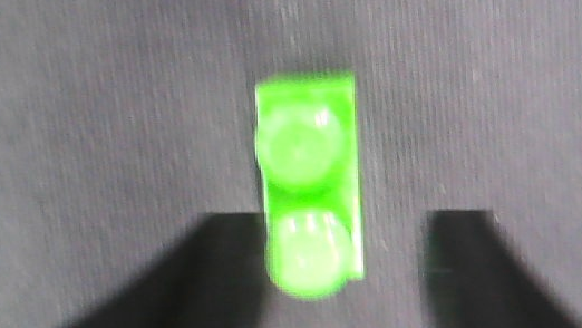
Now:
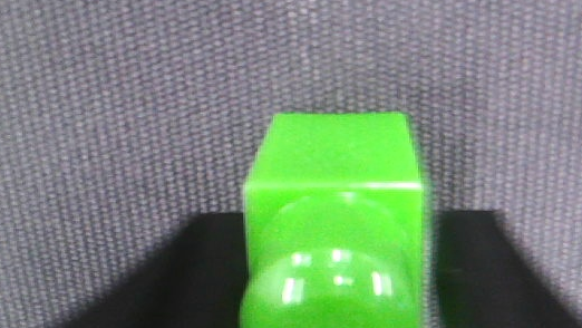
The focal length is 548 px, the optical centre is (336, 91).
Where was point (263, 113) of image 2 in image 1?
[267, 76]
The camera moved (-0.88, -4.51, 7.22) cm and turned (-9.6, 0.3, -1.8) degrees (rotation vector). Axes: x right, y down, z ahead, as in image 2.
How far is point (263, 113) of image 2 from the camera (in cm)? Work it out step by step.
Match in image 1: (267, 76)
Lens distortion: small
Without the rotation = (267, 76) rotated by (9.6, -0.3, 1.8) degrees = (265, -19)
Shift in y = -19 − 113 = -132 px
Pixels from centre = -19 − 91 = -110 px
Depth = (focal length × move down − pixels from centre × move ahead) / shift = (548 × (-4.51) − (-110) × 7.22) / (-132) = (-2471.48 − (-794.2)) / (-132) = -1677.28 / (-132) = 12.7 cm
